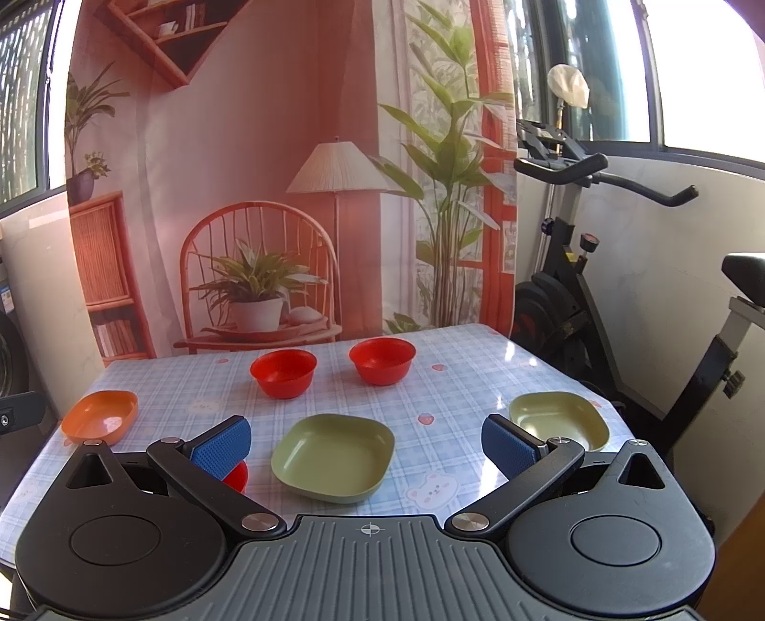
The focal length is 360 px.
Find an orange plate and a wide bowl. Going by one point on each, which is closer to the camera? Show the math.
Orange plate: at (102, 414), depth ≈ 52.9 cm
Wide bowl: at (373, 352), depth ≈ 67.7 cm
Compare the depths: 52.9 < 67.7
Answer: orange plate
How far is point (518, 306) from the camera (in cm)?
113.6
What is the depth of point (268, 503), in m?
0.387
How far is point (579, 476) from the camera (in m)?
0.076
